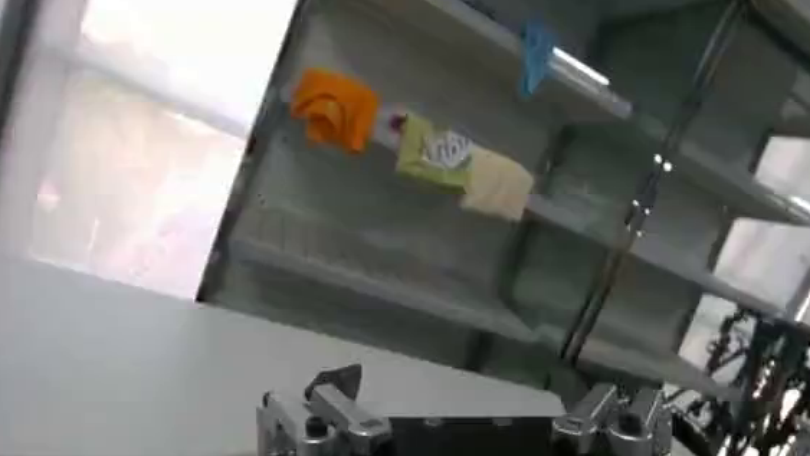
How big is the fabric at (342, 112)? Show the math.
Actual span ≈ 18.5 cm
Opposite edges: (294, 99), (375, 121)
Apparent span = √((375 − 294)² + (121 − 99)²) = 84 px
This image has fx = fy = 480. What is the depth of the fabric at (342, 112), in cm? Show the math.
Depth = focal length × actual span / apparent span = 480 × 18.5 / 84 = 105.7 cm
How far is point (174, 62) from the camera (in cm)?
147.6
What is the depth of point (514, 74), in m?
1.395
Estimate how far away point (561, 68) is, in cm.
126.3
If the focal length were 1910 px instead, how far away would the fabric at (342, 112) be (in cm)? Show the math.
Depth = focal length × actual span / apparent span = 1910 × 18.5 / 84 = 420.7 cm
